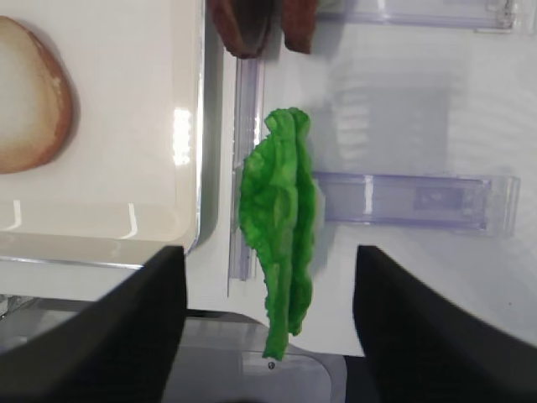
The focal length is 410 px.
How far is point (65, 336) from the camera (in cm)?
7.3
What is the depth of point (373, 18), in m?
0.253
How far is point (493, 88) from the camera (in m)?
0.257
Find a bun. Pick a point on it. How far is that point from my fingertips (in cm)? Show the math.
Where the fingertips would meet: pixel (269, 272), depth ≈ 12.2 cm
Bun: pixel (36, 111), depth ≈ 25.2 cm
Forward = object depth - fingertip depth = 25.2 - 12.2 = 13.0 cm
Right of the fingertips ≈ -14.3 cm
Down from the fingertips ≈ -7.2 cm
Total distance = √(forward² + right² + down²) = √(13.0² + (-14.3)² + (-7.2)²) = 20.6 cm
